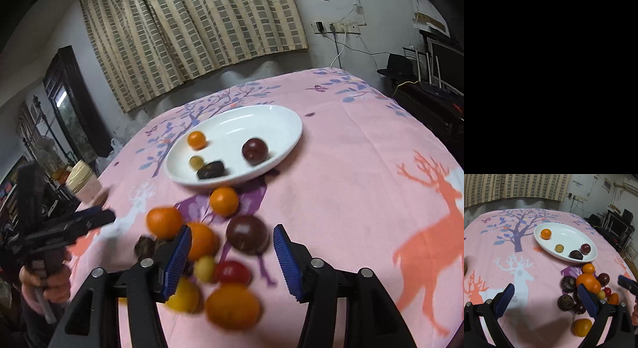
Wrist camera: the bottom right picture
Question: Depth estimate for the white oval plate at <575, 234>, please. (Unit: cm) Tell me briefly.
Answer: Depth: 37.9 centimeters.

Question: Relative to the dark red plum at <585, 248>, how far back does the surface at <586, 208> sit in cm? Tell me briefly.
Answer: Estimated 85.0 centimeters.

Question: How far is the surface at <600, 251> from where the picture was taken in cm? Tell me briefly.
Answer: Somewhere near 35.1 centimeters.

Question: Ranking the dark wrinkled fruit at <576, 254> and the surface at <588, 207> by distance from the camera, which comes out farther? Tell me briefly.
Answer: The surface at <588, 207> is the farther one.

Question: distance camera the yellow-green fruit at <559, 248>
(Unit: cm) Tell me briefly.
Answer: Around 25.1 centimeters.

